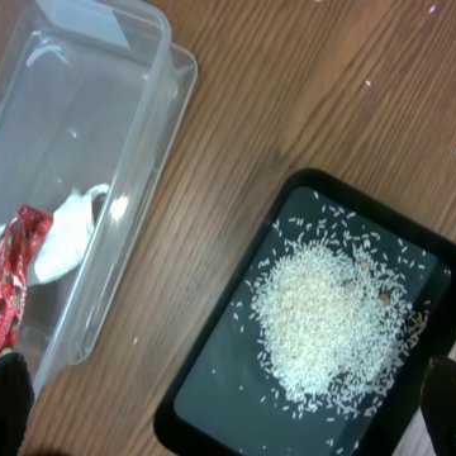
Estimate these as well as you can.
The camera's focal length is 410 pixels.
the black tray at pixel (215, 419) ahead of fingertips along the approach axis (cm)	20.1
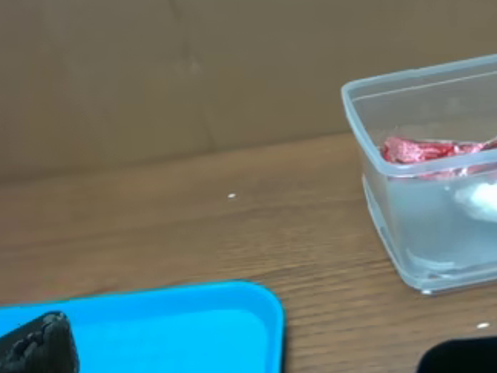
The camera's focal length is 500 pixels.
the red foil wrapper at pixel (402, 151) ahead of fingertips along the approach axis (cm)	28.7
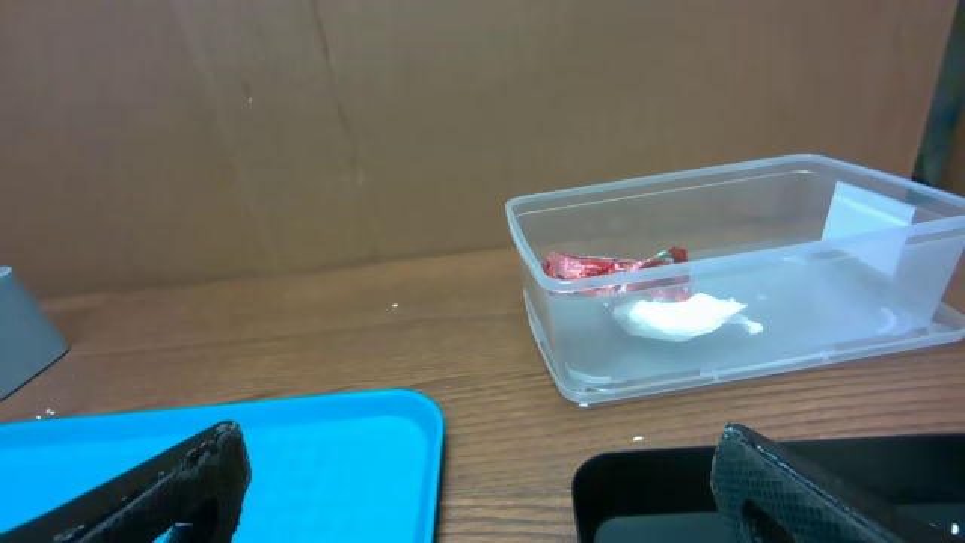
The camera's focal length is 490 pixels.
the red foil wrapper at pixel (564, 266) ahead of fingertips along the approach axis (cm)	28.8
